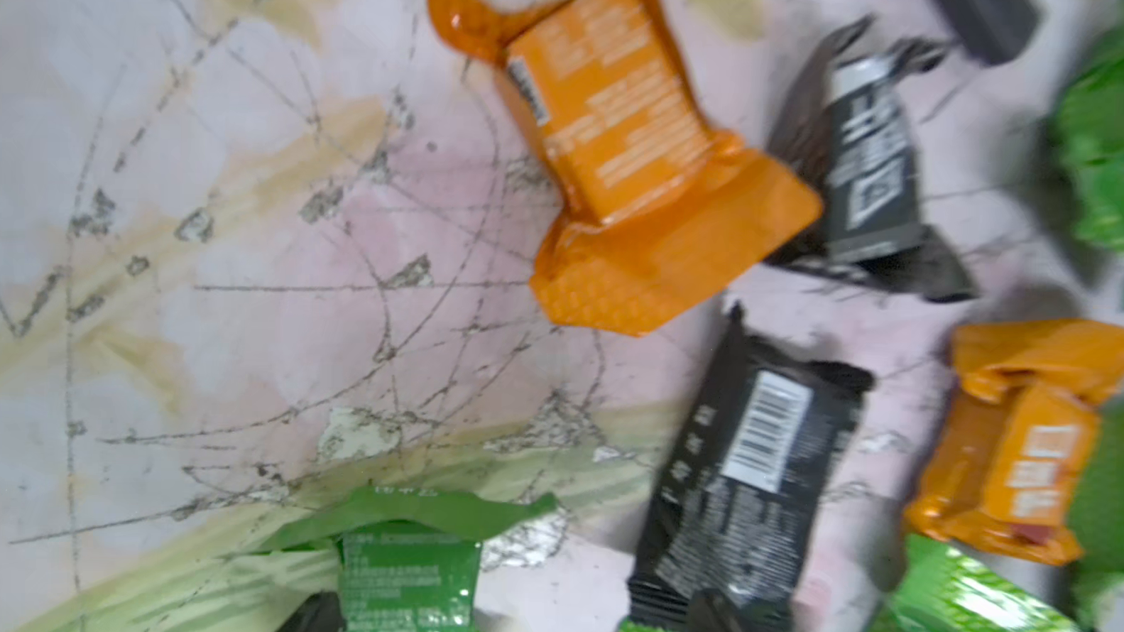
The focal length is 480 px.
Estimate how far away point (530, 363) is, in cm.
12.6
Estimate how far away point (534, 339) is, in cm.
12.6
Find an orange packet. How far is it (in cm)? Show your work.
Position in the image: (1038, 373)
Edges: (1000, 553), (1064, 319)
Apparent span = sqrt((1064 - 1000)^2 + (553 - 319)^2) = 243 px
Real span: about 7.0 cm
Distance = focal length * real span / apparent span = 480 * 7.0 / 243 = 13.8 cm
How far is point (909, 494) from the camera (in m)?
0.156
